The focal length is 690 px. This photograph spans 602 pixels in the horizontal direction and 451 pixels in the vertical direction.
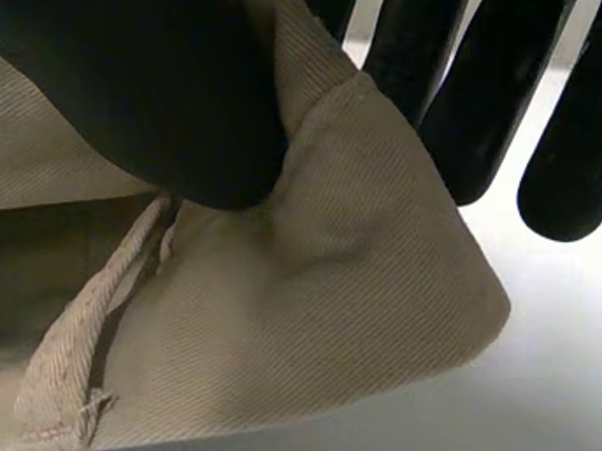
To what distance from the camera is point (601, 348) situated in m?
0.34

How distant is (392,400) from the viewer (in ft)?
1.03

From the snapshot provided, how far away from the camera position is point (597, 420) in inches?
11.97

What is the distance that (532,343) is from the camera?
13.45 inches

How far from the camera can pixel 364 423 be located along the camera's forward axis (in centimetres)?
30.4

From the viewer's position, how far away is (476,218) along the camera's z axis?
1.387 feet

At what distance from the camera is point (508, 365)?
1.081ft
